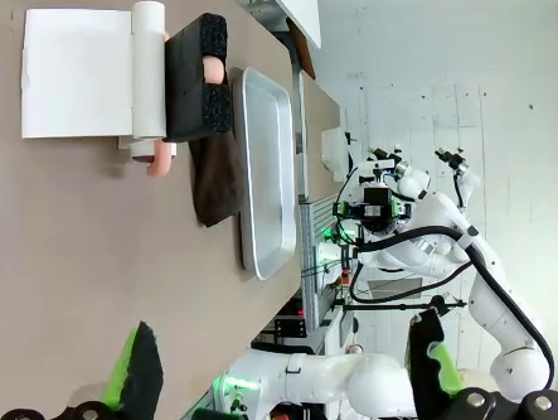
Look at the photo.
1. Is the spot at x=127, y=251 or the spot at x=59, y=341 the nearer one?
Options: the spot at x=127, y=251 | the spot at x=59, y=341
the spot at x=59, y=341
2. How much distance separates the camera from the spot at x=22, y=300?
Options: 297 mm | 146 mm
297 mm
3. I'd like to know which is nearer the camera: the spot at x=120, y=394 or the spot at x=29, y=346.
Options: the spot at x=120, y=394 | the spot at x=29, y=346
the spot at x=120, y=394
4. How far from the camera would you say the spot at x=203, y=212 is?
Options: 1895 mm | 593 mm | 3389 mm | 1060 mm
593 mm
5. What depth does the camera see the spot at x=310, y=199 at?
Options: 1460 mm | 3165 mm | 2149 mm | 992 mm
2149 mm
